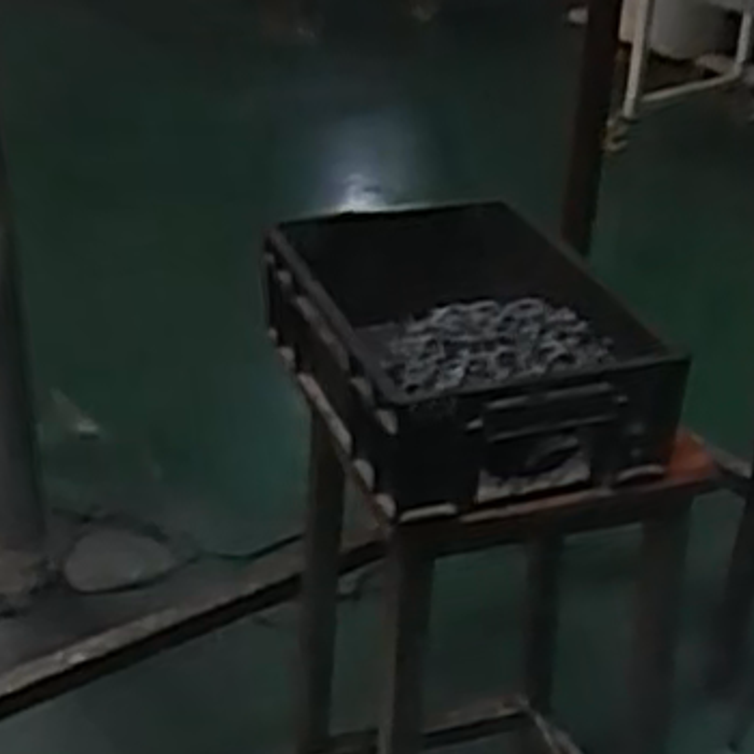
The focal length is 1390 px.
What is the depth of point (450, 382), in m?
1.120
